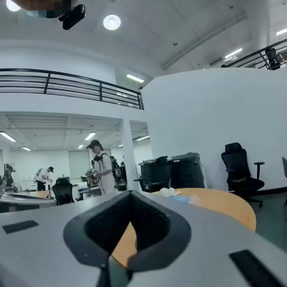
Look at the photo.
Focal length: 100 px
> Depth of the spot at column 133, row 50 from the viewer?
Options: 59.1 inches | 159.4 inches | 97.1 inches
159.4 inches
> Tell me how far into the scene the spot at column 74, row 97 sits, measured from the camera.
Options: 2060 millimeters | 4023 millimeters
2060 millimeters
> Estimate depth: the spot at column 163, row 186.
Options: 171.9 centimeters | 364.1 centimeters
171.9 centimeters
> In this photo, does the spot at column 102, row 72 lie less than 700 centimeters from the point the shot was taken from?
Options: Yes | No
Yes
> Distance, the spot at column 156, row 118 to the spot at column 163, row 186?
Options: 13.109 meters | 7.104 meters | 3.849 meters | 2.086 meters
2.086 meters
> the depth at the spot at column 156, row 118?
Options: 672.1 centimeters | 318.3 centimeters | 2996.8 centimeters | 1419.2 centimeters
318.3 centimeters
